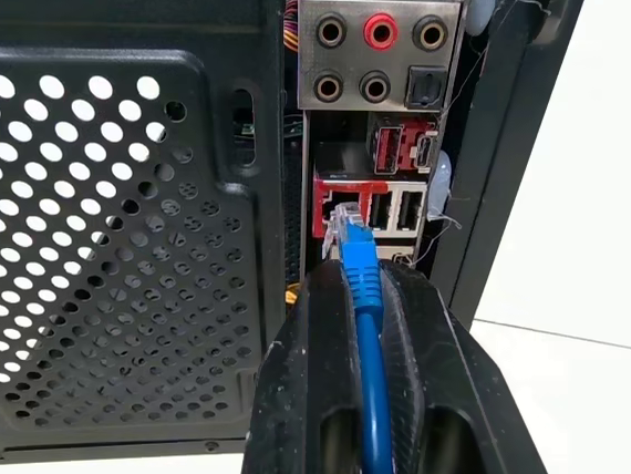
Prompt: Please report how much more distance separates the camera from pixel column 450, row 207 than from pixel column 330, row 282.
Response: 4.9 cm

Prompt: Could you estimate how far the port seen at column 332, row 198 is from the camera?
Response: 12.7 cm

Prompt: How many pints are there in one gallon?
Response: Eight pints

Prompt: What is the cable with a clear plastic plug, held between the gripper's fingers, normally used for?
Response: Connecting devices to a wired network

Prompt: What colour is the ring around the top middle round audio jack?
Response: The ring around that jack is red.

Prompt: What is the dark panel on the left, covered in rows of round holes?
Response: A ventilated computer case panel

